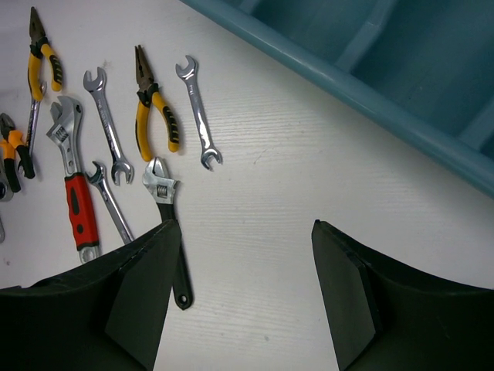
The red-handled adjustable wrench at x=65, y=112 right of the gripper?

no

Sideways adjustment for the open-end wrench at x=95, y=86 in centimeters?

left: 21.6 centimetres

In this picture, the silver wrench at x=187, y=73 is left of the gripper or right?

left

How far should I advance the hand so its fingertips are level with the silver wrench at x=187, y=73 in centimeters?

27.2 centimetres

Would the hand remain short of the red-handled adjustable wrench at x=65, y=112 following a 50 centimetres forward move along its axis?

no

